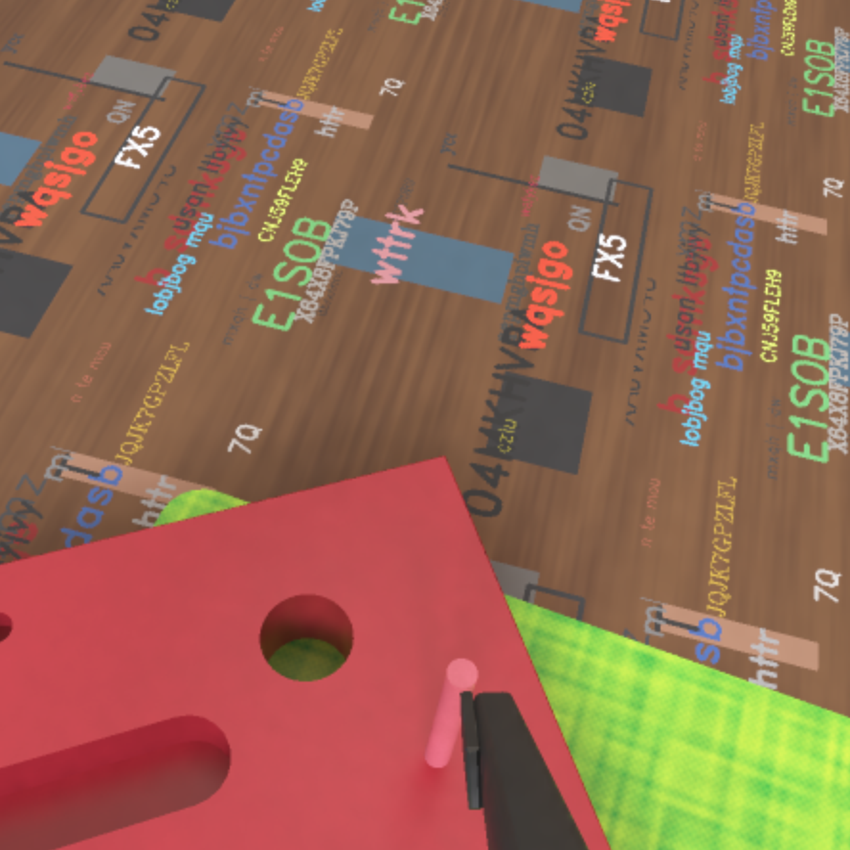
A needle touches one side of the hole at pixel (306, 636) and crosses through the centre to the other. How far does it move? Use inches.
0.8 in
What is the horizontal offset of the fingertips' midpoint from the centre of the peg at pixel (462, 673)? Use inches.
1.8 in
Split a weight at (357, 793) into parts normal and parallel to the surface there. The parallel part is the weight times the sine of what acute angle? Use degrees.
0 deg
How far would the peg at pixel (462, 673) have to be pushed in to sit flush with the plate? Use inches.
1.8 in
